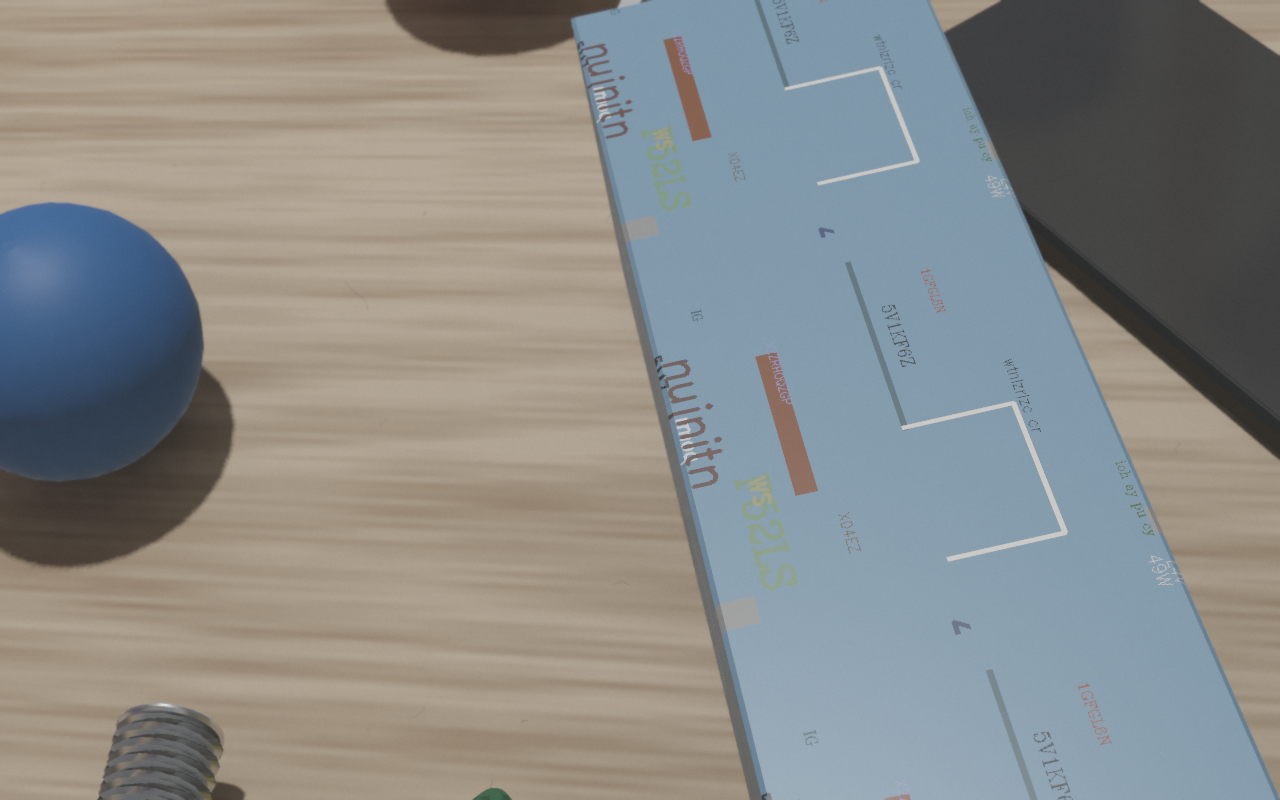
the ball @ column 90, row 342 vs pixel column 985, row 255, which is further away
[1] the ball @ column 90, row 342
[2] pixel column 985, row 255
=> [1]
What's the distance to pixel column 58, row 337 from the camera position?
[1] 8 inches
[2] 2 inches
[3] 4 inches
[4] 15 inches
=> [4]
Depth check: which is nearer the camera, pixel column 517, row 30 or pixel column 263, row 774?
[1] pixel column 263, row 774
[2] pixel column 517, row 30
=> [1]
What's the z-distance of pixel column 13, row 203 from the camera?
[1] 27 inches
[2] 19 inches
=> [2]
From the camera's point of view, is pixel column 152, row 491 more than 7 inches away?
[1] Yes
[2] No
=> [1]
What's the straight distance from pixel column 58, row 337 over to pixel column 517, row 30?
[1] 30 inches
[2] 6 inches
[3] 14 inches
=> [2]
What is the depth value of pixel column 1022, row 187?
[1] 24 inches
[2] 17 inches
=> [2]
